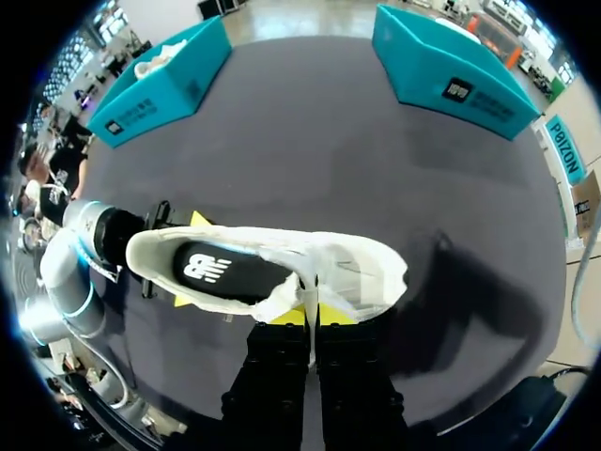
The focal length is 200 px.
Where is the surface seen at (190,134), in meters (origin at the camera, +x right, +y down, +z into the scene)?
(-0.237, -0.185, 0.292)

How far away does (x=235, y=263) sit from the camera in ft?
0.678

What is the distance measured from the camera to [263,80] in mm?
313

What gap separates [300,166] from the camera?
0.873 feet

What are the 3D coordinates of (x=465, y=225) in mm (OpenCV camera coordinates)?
(236, -10, 241)

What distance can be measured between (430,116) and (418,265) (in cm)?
28.4

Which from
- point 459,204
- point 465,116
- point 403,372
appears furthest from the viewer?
point 465,116

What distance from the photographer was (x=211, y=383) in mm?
205

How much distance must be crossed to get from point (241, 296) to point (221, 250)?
0.188 feet

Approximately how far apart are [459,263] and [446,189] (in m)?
0.116

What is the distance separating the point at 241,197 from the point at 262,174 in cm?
4.4

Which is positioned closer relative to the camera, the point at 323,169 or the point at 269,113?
the point at 323,169

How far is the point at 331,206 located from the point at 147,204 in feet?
1.082

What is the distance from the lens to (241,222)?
25.3 cm

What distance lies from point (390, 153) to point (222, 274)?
28.3 cm

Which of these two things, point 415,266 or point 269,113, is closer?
point 415,266

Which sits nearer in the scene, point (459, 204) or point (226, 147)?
point (459, 204)

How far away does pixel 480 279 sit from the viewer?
0.223 m

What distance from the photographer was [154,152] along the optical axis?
11.49 inches

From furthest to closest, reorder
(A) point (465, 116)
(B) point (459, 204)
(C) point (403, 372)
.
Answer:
(A) point (465, 116) → (B) point (459, 204) → (C) point (403, 372)

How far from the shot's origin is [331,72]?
0.311 m

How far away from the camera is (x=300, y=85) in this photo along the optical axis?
30.4cm

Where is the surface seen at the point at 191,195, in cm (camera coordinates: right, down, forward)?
(-19.3, -5.6, 26.5)
